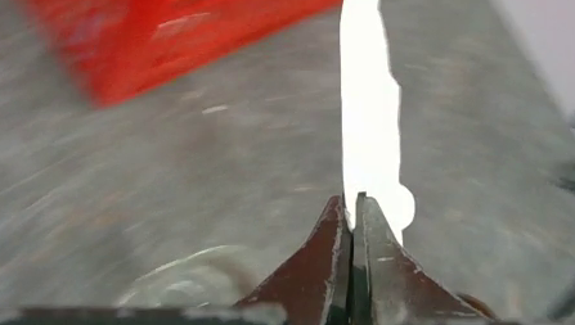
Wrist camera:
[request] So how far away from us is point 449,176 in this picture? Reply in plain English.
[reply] The picture puts point 449,176 at a depth of 610 millimetres.
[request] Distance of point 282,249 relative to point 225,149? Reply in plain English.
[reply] The actual distance between point 225,149 and point 282,249 is close to 101 millimetres.
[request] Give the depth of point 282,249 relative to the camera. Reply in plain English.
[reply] Point 282,249 sits 492 millimetres from the camera.
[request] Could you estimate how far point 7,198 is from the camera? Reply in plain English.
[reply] The picture puts point 7,198 at a depth of 414 millimetres.
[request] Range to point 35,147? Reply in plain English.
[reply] Point 35,147 has a depth from the camera of 434 millimetres.
